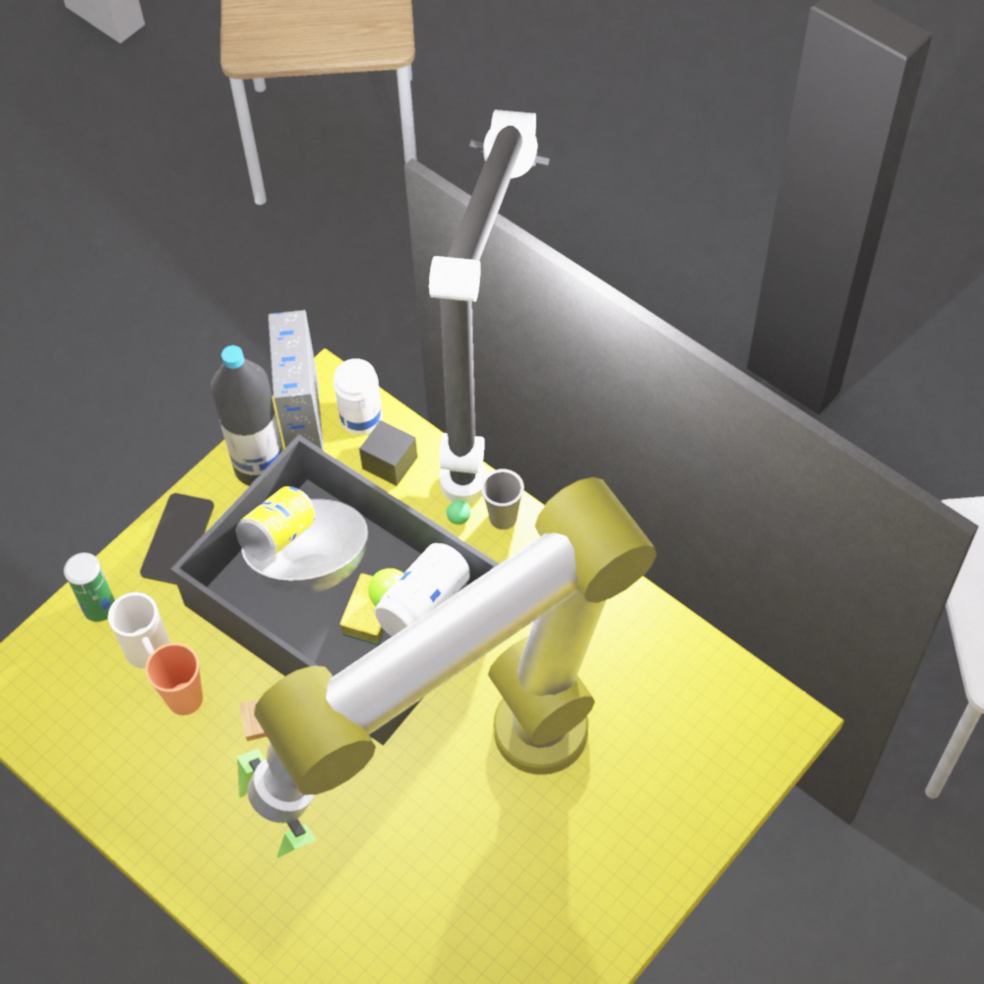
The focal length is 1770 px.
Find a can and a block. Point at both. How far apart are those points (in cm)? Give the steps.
Can: pixel (276, 523), depth ≈ 267.0 cm
Block: pixel (250, 721), depth ≈ 264.9 cm
Offset across the image ≈ 29.8 cm
Depth offset = 267.0 - 264.9 = 2.1 cm
Distance = √(offset across the image² + depth offset²) = √(29.8² + 2.1²) = 29.9 cm
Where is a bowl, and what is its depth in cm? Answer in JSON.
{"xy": [317, 552], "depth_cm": 278.6}
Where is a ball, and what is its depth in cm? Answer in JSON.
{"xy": [459, 512], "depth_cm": 280.8}
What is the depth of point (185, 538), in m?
2.827
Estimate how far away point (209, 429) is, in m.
4.035
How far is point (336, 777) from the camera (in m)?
2.178
